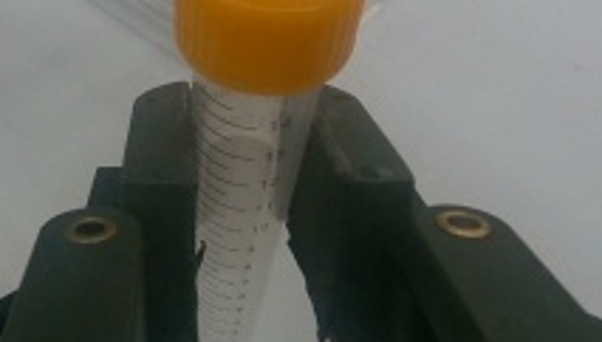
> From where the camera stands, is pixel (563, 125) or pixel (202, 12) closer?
pixel (202, 12)
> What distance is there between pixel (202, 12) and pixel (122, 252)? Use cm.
2.9 centimetres
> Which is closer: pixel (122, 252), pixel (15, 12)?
pixel (122, 252)
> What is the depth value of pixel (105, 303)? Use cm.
6.0 centimetres
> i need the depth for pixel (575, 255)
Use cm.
22.6 centimetres
